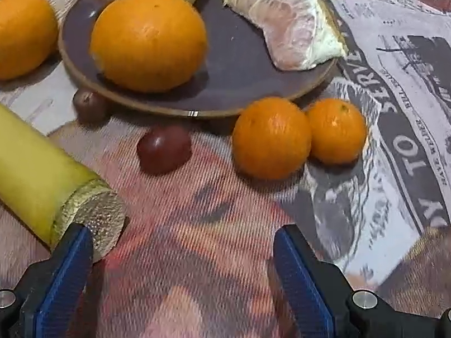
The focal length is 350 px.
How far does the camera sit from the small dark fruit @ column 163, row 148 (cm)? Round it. 16 cm, roughly.
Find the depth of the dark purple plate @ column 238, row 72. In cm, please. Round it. Roughly 21 cm from the viewpoint.
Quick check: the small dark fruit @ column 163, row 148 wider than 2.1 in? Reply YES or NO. NO
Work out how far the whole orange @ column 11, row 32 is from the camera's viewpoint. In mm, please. Somewhere near 182 mm.
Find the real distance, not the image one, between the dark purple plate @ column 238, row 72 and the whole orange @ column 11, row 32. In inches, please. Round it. Close to 6 in.
